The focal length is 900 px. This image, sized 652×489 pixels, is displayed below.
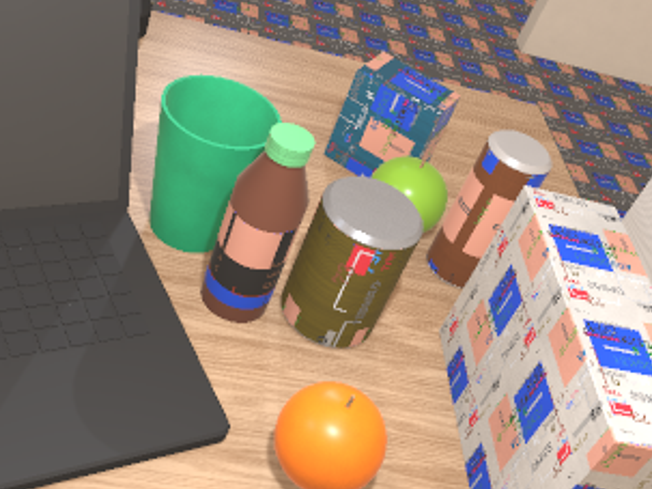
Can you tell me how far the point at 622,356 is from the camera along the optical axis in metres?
0.516

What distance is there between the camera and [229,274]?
62.3 cm

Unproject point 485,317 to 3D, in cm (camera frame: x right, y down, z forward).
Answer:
(11.2, 5.1, 63.8)

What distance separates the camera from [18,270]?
0.602m

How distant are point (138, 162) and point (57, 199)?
0.372 feet

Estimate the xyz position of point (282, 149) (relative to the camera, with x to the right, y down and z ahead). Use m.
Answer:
(-0.027, -0.060, 0.564)

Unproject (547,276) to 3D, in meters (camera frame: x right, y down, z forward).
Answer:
(0.138, 0.020, 0.563)

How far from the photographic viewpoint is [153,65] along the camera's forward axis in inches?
33.99

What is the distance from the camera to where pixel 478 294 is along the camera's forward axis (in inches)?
25.82

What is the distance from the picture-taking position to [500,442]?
1.903 feet

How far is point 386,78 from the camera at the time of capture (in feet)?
2.579

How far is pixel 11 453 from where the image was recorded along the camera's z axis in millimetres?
505

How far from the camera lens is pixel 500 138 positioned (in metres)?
0.694

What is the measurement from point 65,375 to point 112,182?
0.559 feet

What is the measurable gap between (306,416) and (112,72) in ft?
0.925
